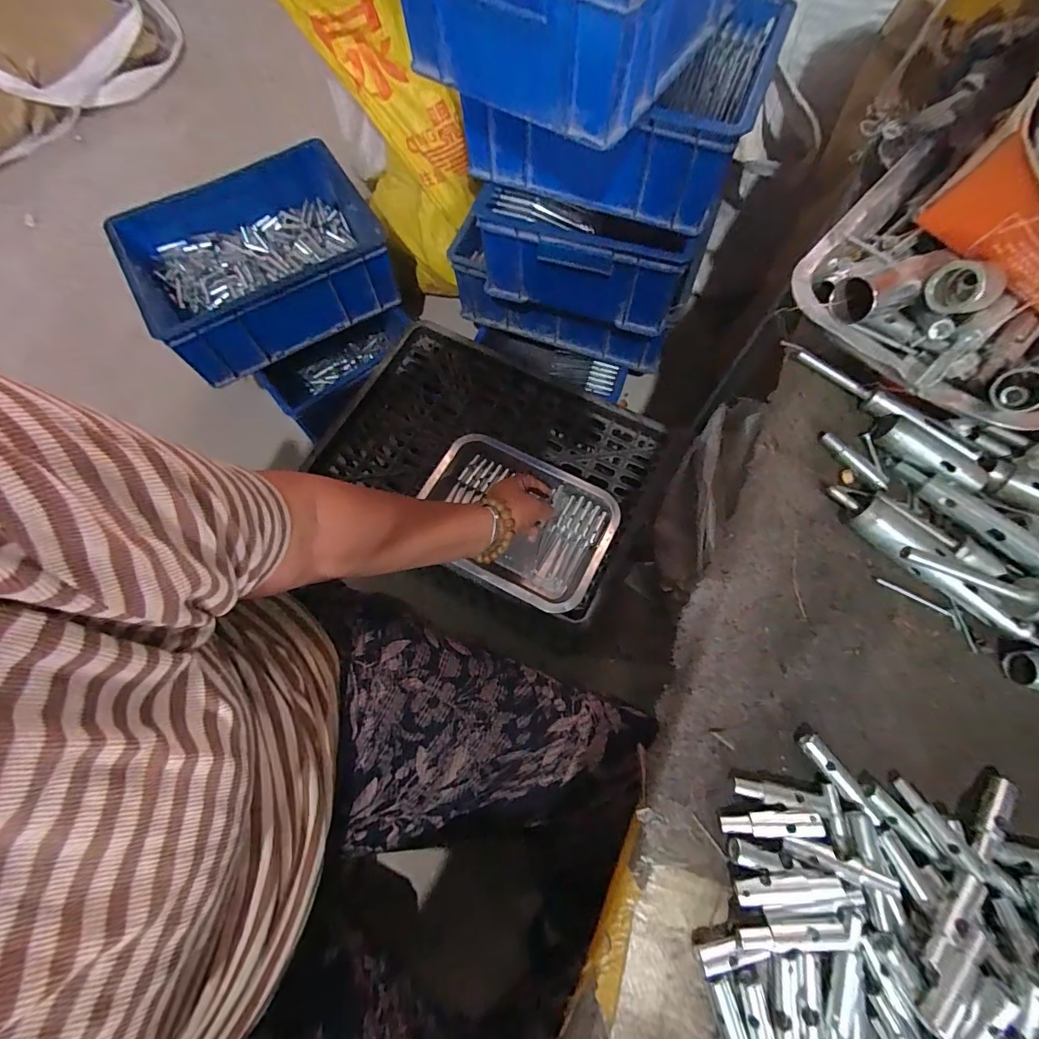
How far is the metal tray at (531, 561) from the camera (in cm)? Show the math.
Endpoints: (423, 485), (601, 566)
Physical span ≈ 27.1 cm
Span in the image = √((601 - 423)² + (566 - 485)²) = 196 px
Focal length ≈ 480 px
Depth = focal length · physical span / span in the image = 480 · 27.1 / 196 = 66.4 cm
